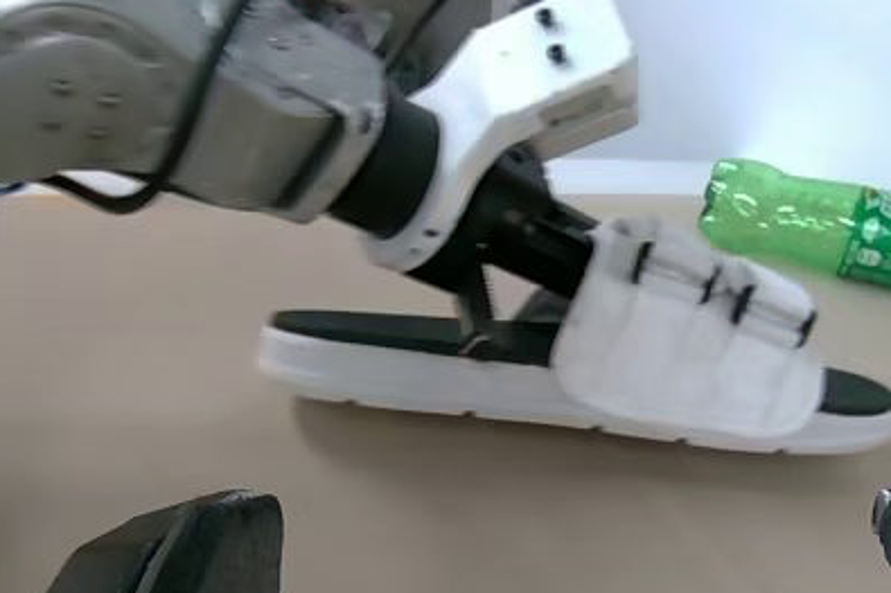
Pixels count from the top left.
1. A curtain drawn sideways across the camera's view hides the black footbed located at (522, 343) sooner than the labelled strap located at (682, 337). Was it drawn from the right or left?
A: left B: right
A
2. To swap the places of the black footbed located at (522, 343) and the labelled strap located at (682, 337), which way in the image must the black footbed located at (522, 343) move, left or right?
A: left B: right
B
